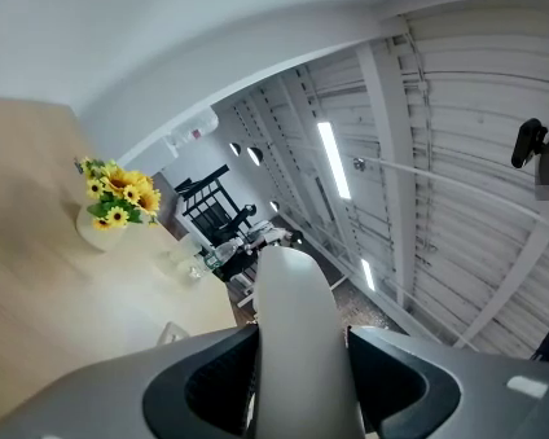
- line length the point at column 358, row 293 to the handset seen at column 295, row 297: 5.76 m.
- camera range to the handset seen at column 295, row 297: 0.09 m.
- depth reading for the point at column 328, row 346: 0.08 m.
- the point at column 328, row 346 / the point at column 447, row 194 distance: 2.60 m.
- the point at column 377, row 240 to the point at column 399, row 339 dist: 4.47 m.
